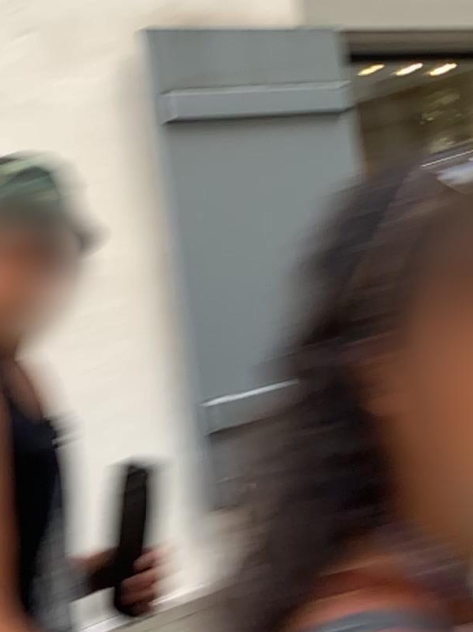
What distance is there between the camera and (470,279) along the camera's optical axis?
81 centimetres

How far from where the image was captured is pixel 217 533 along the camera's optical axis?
0.87 meters

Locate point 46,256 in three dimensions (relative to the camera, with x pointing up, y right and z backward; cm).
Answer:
(8, -27, -179)

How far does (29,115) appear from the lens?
296 cm

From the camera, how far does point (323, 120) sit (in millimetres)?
3476

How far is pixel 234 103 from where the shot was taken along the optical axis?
10.6 feet

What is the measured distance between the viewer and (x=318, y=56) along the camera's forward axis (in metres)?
3.45

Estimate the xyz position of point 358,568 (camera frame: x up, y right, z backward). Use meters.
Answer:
(-0.16, 0.08, -0.83)

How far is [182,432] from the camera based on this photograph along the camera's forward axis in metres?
3.14

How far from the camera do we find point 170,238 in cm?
314

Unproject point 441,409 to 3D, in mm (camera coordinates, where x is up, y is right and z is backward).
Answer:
(-58, 130, -833)

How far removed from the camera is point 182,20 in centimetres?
324
